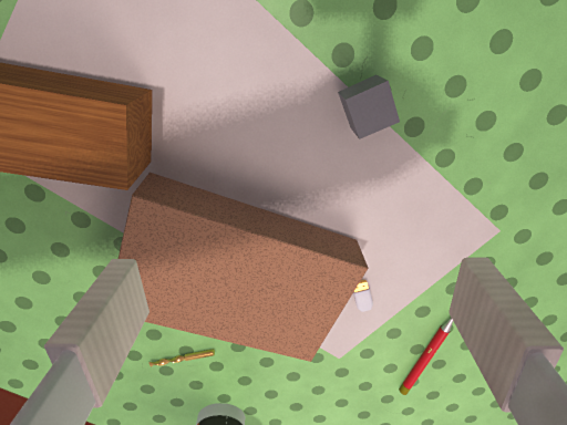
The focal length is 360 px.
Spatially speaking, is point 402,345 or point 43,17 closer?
point 43,17

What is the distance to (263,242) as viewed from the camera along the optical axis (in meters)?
0.27

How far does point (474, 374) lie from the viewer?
422mm

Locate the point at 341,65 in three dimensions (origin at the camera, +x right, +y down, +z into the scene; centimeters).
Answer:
(4.2, -10.5, 25.5)

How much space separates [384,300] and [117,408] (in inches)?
13.31

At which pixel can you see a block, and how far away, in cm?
(73, 127), 21.4 cm

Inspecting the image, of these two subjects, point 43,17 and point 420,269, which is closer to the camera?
point 43,17

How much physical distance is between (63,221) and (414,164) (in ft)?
0.98

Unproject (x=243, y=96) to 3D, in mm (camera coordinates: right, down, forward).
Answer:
(-30, -85, 262)

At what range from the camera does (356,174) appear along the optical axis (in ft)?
0.97

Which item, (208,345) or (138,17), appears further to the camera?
(208,345)

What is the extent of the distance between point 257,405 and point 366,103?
1.223ft

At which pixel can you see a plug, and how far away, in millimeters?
[363, 297], 347 millimeters

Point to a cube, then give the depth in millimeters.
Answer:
[369,106], 240 millimeters

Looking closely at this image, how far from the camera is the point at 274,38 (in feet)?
0.80

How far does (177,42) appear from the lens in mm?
243

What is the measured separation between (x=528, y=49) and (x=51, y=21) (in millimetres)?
328

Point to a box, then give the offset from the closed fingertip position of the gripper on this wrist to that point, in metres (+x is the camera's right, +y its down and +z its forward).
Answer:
(237, 269), offset (-0.041, 0.020, 0.162)

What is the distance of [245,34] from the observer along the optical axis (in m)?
0.24

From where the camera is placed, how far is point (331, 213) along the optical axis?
1.019 feet

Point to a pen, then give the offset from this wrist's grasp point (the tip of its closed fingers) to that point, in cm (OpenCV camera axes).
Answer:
(425,356), offset (15.1, 13.3, 27.2)

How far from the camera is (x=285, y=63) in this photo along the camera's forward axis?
0.828 feet
